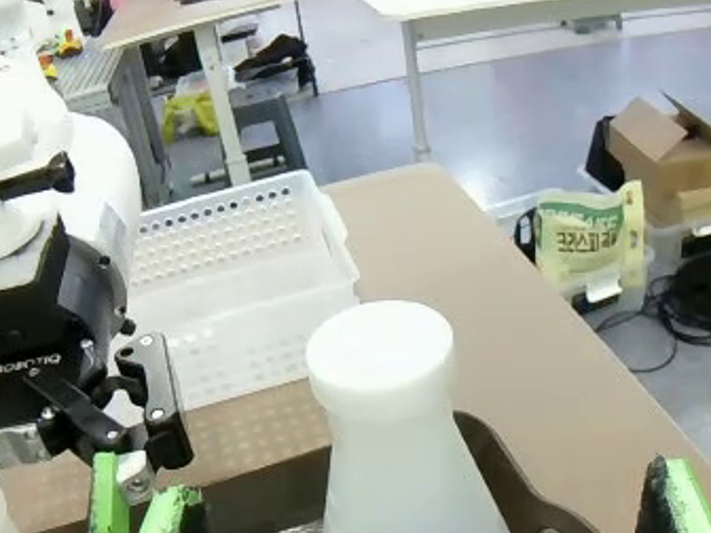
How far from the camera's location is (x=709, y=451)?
147.5 centimetres

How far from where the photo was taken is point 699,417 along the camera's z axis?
5.153 feet

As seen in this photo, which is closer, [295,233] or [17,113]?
[17,113]

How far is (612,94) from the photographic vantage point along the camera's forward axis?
3.376 m

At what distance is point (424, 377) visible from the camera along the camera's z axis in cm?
23.8

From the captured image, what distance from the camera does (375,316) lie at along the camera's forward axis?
0.268 metres

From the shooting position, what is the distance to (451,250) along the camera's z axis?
651mm

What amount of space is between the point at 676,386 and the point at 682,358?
4.27 inches

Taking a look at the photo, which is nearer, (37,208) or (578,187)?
(37,208)

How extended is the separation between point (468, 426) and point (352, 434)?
0.632 ft

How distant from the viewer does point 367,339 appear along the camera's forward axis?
10.10 inches

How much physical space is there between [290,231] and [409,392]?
45.5 centimetres

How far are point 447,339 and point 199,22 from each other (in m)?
1.942

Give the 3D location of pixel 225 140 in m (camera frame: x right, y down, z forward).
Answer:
(-0.393, -0.380, 2.266)

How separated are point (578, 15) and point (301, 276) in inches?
48.81

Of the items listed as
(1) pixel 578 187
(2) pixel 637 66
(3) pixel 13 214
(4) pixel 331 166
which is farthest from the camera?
(2) pixel 637 66

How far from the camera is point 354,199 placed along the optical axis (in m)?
0.771

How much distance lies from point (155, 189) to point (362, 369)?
267.0 centimetres

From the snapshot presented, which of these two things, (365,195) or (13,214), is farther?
(365,195)

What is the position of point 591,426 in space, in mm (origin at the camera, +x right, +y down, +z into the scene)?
(142, 96, 441)

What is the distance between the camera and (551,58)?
3.964m

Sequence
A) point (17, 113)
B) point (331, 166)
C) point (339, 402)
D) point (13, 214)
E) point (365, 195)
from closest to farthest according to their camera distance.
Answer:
1. point (339, 402)
2. point (17, 113)
3. point (13, 214)
4. point (365, 195)
5. point (331, 166)

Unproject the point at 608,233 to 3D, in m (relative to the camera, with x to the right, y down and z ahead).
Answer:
(0.614, -0.085, 1.795)
